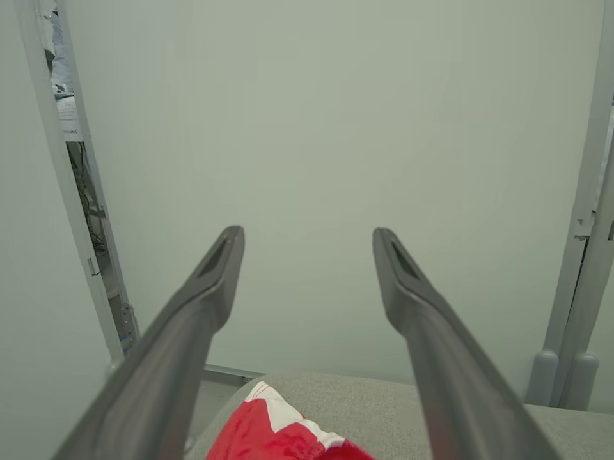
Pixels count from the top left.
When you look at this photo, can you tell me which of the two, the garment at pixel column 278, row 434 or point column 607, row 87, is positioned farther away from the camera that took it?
My answer is point column 607, row 87.
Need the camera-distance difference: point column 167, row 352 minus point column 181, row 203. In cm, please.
My estimate is -62.0 cm.
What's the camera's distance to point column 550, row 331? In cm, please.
56.9 cm or so.
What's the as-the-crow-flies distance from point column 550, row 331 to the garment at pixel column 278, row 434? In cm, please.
55.4 cm or so.
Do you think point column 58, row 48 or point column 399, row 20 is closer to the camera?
Point column 399, row 20 is in front.
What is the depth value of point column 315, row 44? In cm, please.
Approximately 51.9 cm.
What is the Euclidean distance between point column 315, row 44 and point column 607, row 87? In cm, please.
Estimated: 44.6 cm.
